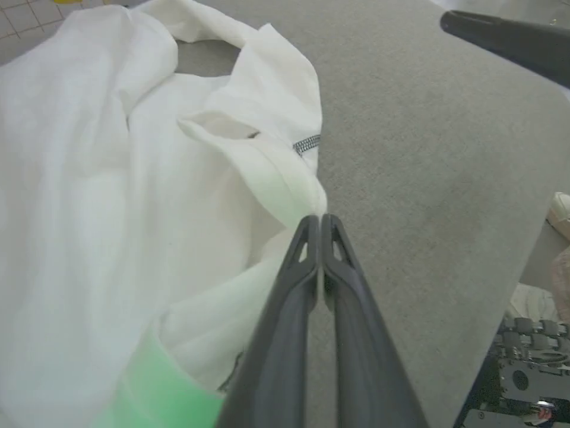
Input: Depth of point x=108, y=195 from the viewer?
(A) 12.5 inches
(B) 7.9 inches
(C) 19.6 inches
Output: (B)
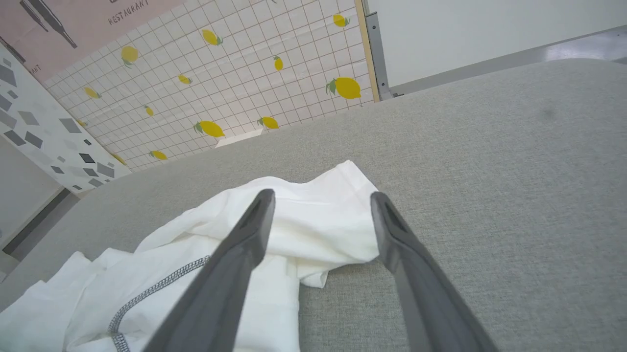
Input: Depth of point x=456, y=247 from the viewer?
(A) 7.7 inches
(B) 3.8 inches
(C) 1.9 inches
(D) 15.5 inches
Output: (A)
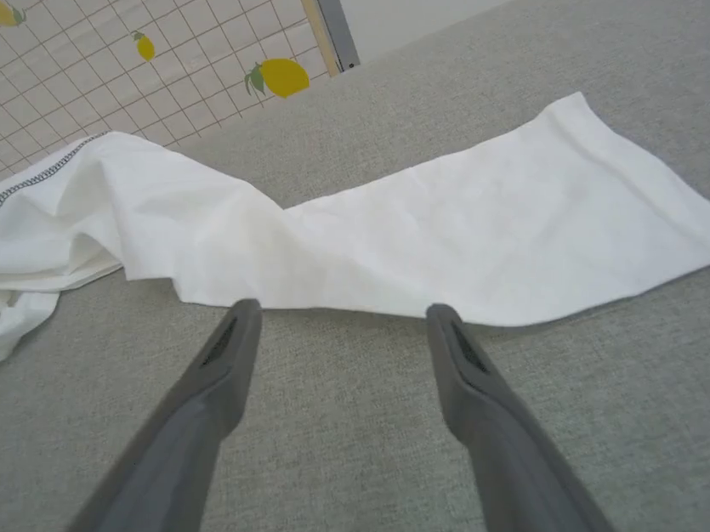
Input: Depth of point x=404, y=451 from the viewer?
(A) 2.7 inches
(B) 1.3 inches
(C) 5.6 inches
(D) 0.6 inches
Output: (C)
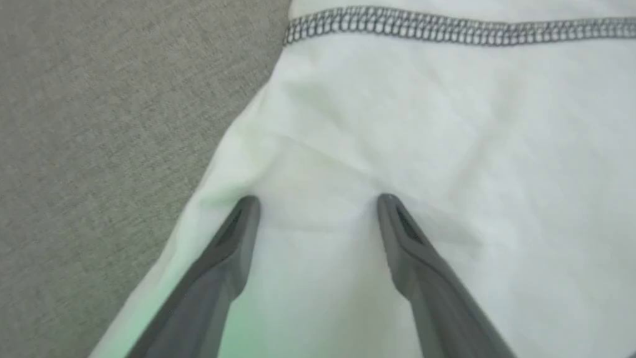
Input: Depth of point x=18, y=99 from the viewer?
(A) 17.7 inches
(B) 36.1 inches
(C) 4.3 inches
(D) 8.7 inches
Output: (C)
